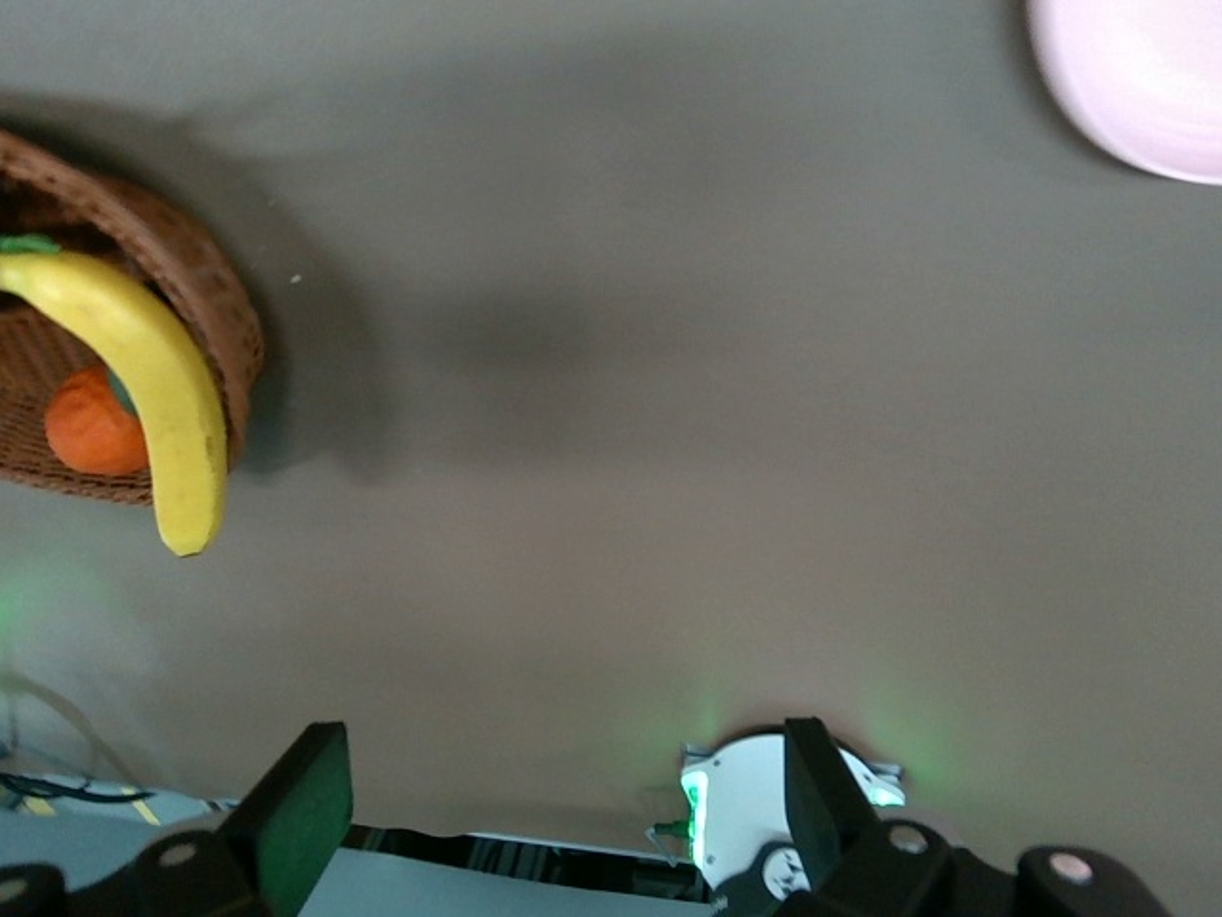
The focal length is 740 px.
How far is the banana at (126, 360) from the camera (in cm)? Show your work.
Physical size ≈ 15.5 cm
Opposite edges: (57, 254), (222, 509)
Size in pixels = √((222 - 57)² + (509 - 254)²) = 304 px
Depth = focal length × physical size / size in pixels = 740 × 15.5 / 304 = 37.7 cm
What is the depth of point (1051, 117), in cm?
32.6
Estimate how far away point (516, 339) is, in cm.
44.5
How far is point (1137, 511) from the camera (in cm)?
43.1
